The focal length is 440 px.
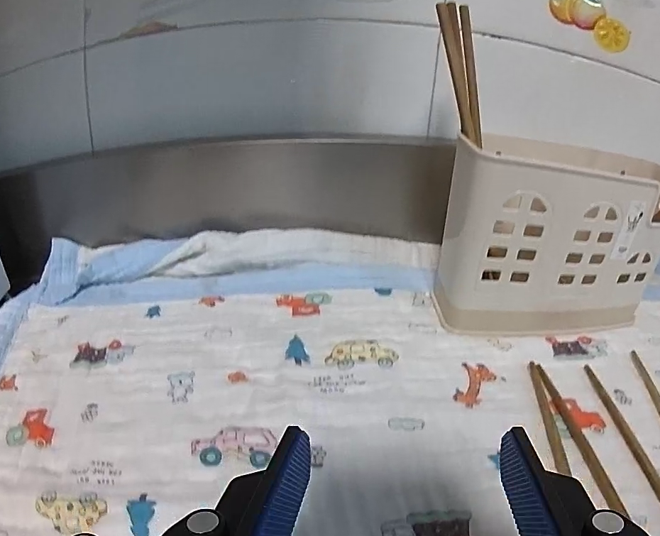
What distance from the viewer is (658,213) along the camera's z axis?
27.3 cm

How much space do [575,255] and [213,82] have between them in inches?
13.23

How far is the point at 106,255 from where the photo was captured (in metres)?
0.382

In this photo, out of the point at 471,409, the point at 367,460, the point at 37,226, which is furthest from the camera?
the point at 37,226

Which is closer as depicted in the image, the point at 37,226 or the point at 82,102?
the point at 82,102

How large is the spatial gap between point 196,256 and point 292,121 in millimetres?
148

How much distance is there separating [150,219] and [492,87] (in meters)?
0.343

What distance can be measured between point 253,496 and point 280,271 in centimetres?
30.3

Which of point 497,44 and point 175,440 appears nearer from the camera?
point 175,440

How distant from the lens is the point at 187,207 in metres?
0.392

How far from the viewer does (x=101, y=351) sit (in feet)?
0.994

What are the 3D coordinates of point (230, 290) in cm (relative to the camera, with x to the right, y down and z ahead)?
(-8.6, 1.8, 36.8)

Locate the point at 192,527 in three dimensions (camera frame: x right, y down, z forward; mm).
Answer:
(-29, 48, 71)

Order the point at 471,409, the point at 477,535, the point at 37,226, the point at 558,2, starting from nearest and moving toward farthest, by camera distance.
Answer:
1. the point at 477,535
2. the point at 471,409
3. the point at 558,2
4. the point at 37,226

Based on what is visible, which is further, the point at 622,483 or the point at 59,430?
the point at 59,430

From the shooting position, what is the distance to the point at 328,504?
0.201 metres

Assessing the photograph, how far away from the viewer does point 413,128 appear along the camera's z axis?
39.1 cm

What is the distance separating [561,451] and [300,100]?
347 mm

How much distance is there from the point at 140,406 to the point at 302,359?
0.117 meters

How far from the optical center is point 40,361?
0.291m

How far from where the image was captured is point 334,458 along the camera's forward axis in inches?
8.92

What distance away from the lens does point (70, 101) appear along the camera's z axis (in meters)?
0.358

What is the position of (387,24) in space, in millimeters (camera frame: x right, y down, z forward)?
(41, -216, 342)
